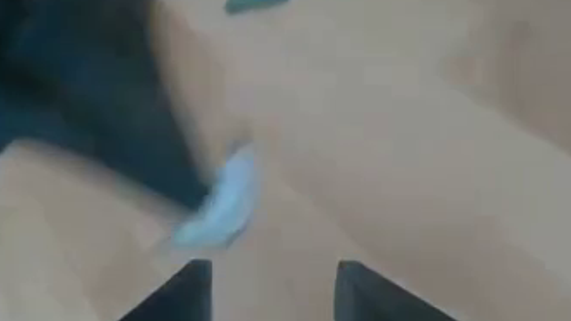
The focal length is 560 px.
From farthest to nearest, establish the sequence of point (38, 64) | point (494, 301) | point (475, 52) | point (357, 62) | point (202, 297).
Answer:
point (357, 62) > point (475, 52) > point (494, 301) > point (38, 64) > point (202, 297)

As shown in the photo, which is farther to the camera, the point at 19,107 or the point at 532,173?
the point at 532,173

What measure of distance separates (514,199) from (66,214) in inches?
11.49

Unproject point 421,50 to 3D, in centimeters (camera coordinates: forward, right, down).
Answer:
(32.7, 7.4, -6.0)

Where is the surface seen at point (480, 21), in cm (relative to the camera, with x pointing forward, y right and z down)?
(32.0, 10.3, -7.4)

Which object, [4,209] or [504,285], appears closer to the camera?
[504,285]

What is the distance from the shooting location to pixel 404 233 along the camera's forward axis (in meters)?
0.280

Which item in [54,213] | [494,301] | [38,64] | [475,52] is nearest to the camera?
[38,64]

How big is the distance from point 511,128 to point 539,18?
6.5 cm

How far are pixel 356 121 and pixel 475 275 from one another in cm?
10.9

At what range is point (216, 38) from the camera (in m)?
0.408

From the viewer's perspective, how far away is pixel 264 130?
35.0cm

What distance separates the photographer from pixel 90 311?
0.342 m

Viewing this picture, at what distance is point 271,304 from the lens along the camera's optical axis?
0.956 ft

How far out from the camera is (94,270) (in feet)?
1.168

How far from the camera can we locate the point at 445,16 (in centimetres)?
33.1

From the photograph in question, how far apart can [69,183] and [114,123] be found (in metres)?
0.254

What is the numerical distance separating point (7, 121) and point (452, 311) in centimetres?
19.8

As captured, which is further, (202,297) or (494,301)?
(494,301)

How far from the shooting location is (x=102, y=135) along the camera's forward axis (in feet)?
0.584

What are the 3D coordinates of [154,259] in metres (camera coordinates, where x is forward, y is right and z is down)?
(0.339, -0.082, 0.061)

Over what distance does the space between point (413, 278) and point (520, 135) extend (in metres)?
0.085

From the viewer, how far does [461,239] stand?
0.267 metres
